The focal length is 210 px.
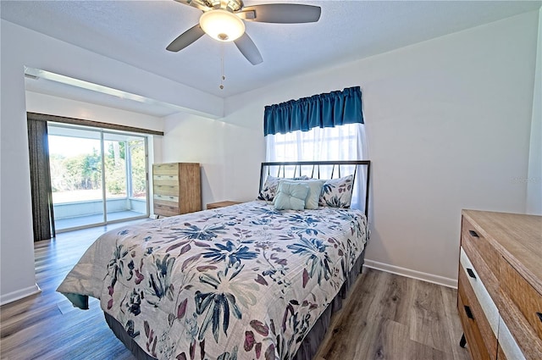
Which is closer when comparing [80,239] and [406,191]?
[406,191]

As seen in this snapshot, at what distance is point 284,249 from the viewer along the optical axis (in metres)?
1.15

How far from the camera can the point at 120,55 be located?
2498 mm

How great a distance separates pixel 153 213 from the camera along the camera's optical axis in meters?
5.12

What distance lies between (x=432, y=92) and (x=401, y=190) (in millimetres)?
1045

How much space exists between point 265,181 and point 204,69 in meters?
1.72

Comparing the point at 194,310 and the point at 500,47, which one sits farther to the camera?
the point at 500,47

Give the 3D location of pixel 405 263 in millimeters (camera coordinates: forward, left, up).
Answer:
(2363, -1492, -923)

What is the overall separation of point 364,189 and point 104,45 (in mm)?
3326

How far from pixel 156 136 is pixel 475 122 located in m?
5.88

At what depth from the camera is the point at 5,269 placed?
6.23 feet

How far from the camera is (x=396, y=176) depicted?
94.3 inches

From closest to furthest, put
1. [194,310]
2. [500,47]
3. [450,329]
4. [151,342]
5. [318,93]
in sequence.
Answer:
[194,310] < [151,342] < [450,329] < [500,47] < [318,93]

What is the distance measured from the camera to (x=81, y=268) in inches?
58.8

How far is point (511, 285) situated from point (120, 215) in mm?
6322

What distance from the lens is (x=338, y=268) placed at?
136cm

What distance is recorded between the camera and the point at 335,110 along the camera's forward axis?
270 centimetres

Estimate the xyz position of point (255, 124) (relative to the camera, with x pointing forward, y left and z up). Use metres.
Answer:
(3.56, 0.26, 0.94)

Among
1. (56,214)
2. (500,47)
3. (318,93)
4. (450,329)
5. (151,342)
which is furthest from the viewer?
(56,214)

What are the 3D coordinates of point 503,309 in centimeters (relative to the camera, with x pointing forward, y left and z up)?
(77, -85, -47)

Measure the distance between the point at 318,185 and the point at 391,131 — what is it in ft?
3.38

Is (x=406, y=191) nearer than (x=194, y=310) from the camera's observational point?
No

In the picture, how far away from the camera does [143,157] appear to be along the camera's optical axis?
5367mm
